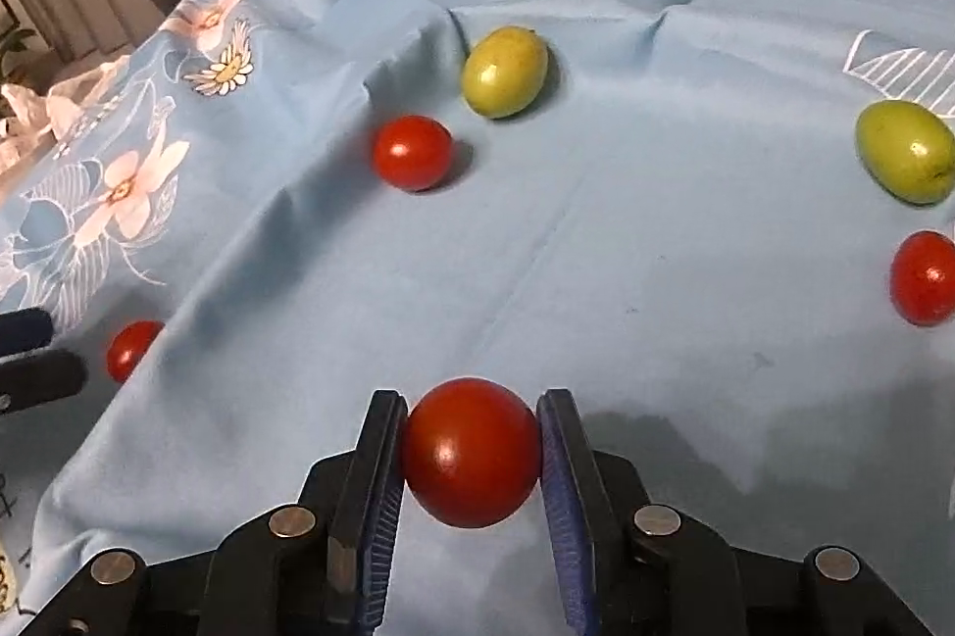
If the camera were focused on the red tomato-like fruit seen at (472, 441), would switching to the red tomato seen at (412, 154) mean focusing farther away? Format: JSON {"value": "yes"}
With x growing to the right, is centre_x minus the blue cloth seen at (673, 242)'s x greater than zero? Format: JSON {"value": "no"}
